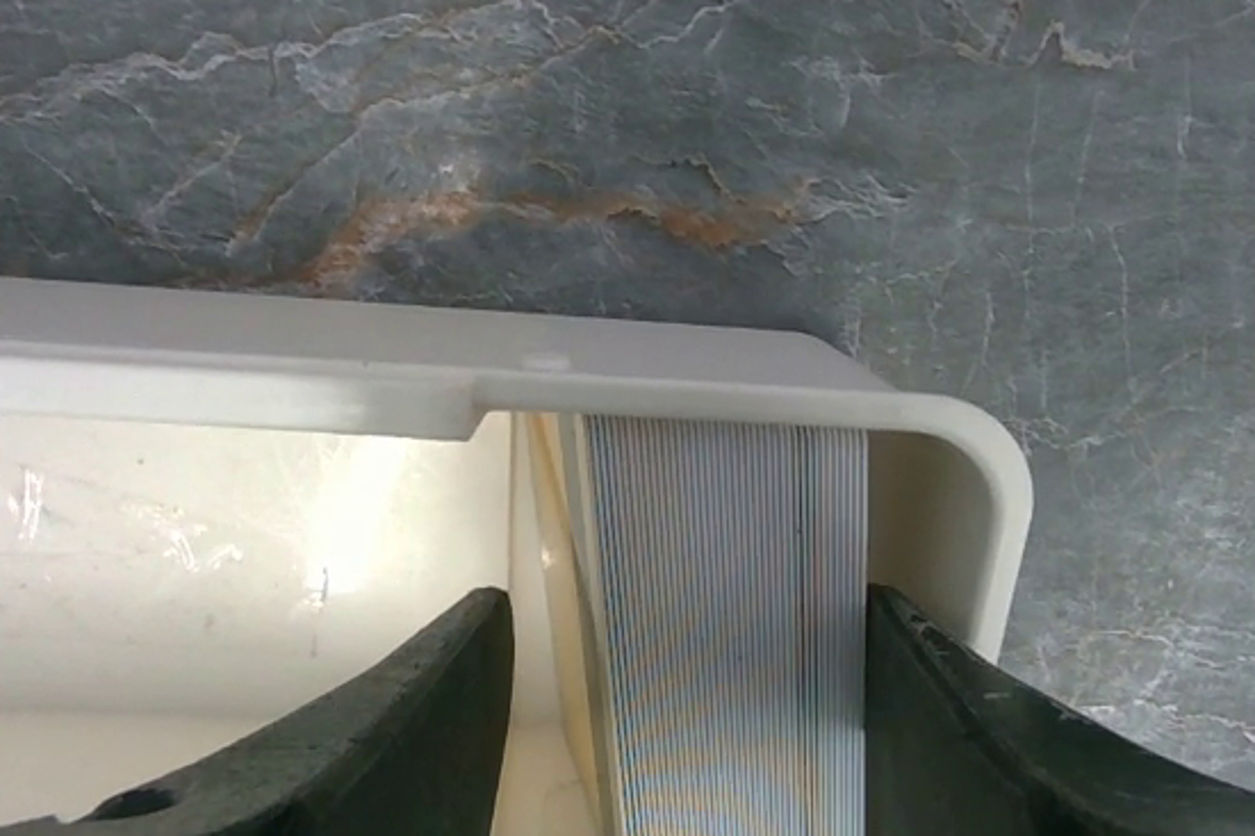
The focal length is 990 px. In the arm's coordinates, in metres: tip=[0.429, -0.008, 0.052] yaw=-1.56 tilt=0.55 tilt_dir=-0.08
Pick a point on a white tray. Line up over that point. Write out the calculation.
White tray: pixel (944, 449)
Where the gripper would land: (681, 609)
Error right in the image ≈ 0.033 m
Error up in the image ≈ 0.031 m
Image right, in the arm's axes = (cos(yaw), sin(yaw)) = (cos(-1.56), sin(-1.56)) = (0.011, -1.000)
Image up, in the arm's axes = (-sin(yaw), cos(yaw)) = (1.000, 0.011)
Move = error right × image right + error up × image up = 0.033 × (0.011, -1.000) + 0.031 × (1.000, 0.011) = (0.031, -0.033) m
Target = tip + move = (0.429, -0.008) + (0.031, -0.033) = (0.460, -0.041) m
Length of the move = √(0.031² + (-0.033)²) = 0.045 m
Lined up to begin with (within 0.02 m)? 0.045 ≥ 0.02, so no
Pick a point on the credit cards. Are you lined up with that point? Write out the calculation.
Credit cards: pixel (729, 689)
Where the gripper would land: (681, 609)
Error right in the image ≈ 0.006 m
Error up in the image ≈ -0.004 m
Image right, in the arm's axes = (cos(yaw), sin(yaw)) = (cos(-1.56), sin(-1.56)) = (0.011, -1.000)
Image up, in the arm's axes = (-sin(yaw), cos(yaw)) = (1.000, 0.011)
Move = error right × image right + error up × image up = 0.006 × (0.011, -1.000) + (-0.004) × (1.000, 0.011) = (-0.004, -0.006) m
Target = tip + move = (0.429, -0.008) + (-0.004, -0.006) = (0.425, -0.014) m
Length of the move = √((-0.004)² + (-0.006)²) = 0.007 m
Lined up (within 0.02 m)? 0.007 < 0.02, so yes
